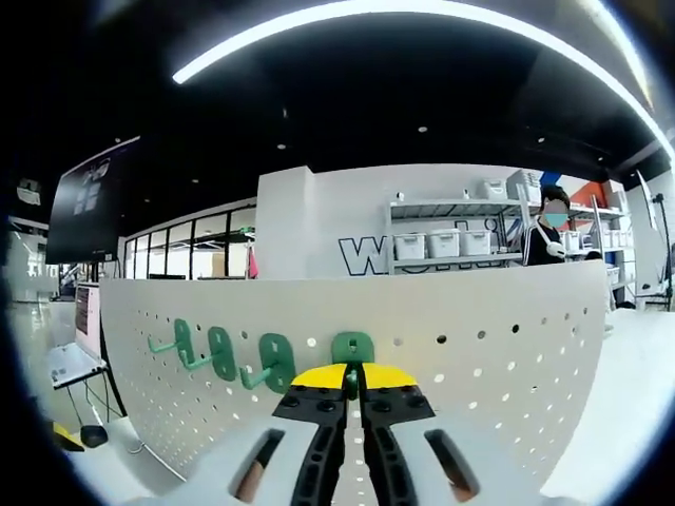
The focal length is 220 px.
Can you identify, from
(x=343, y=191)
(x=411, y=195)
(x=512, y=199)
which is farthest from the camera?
(x=343, y=191)

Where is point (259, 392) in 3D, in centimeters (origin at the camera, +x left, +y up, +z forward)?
(6.6, -9.7, 13.2)

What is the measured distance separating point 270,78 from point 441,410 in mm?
2357

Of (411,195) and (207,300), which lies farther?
(411,195)

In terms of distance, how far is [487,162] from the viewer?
2.487 metres

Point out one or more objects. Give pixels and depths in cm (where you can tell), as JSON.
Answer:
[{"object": "laptop", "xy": [78, 362]}, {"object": "standing person", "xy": [551, 227]}, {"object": "green hook", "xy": [354, 347], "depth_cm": 12.1}, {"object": "pegboard", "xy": [496, 348], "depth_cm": 10.8}]

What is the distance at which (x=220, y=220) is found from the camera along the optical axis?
3.619 metres

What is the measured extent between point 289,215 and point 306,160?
814 millimetres

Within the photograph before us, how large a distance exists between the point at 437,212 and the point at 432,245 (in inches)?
22.20

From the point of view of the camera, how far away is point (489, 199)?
198.2 centimetres

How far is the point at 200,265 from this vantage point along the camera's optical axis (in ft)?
12.130

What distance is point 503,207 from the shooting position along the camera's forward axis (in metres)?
2.037

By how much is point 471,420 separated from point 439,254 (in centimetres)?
202.7

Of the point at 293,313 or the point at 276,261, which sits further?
the point at 276,261

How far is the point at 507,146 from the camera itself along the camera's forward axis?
212.9cm

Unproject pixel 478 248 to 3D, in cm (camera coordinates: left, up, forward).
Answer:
(-124.8, 10.5, 192.2)

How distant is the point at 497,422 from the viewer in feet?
0.329

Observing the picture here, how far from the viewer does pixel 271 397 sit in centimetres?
13.0
